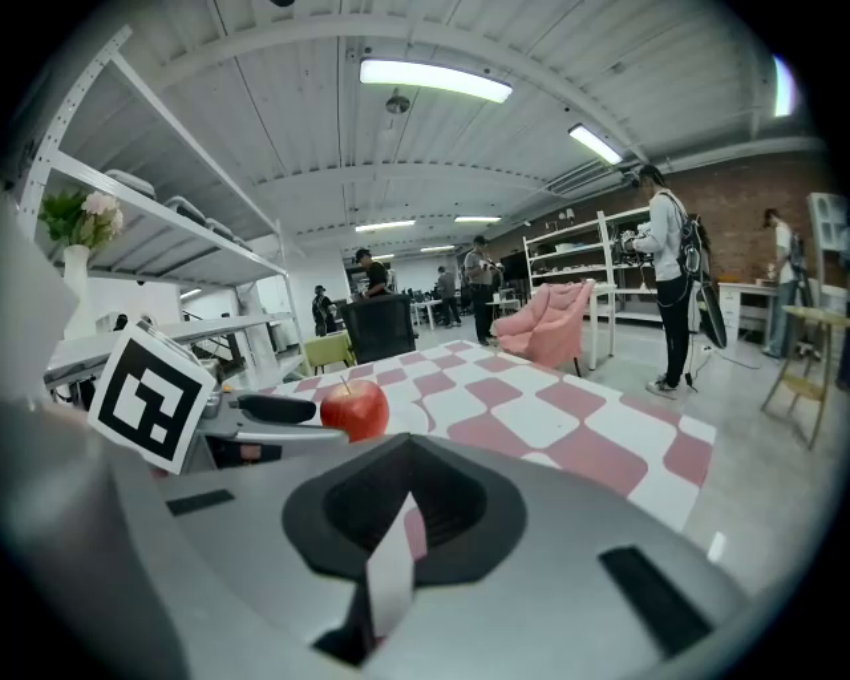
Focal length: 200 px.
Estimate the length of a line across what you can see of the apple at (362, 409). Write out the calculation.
Actual size: about 8.0 cm
Endpoints: (320, 418), (388, 404)
Size in the image = sqrt((388 - 320)^2 + (418 - 404)^2) = 69 px
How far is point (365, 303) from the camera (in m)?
1.437
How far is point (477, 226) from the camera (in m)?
5.299
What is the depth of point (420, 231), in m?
5.029
